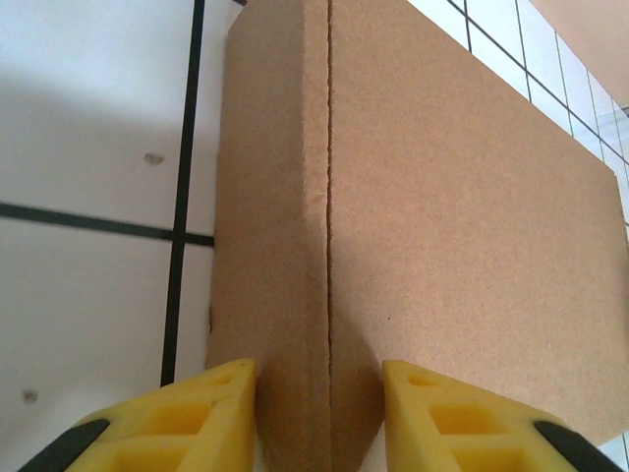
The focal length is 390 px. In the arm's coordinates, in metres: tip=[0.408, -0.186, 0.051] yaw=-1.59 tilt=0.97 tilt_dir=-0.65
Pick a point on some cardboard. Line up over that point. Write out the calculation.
Cardboard: at (409, 215)
Going straight down, the gripper lands at: (318, 379)
Offset right in the image: about 0.026 m
Offset up in the image: about 0.044 m
Image right, in the arm's axes = (cos(yaw), sin(yaw)) = (cos(-1.59), sin(-1.59)) = (-0.019, -1.000)
Image up, in the arm's axes = (-sin(yaw), cos(yaw)) = (1.000, -0.019)
Move = offset right * image right + offset up * image up = 0.026 * (-0.019, -1.000) + 0.044 * (1.000, -0.019) = (0.044, -0.027) m
New position = tip + move = (0.408, -0.186) + (0.044, -0.027) = (0.452, -0.213) m
Distance to move = sqrt(0.044^2 + (-0.027)^2) = 0.052 m
Lined up before the move (within 0.02 m)? 0.052 >= 0.02, so no
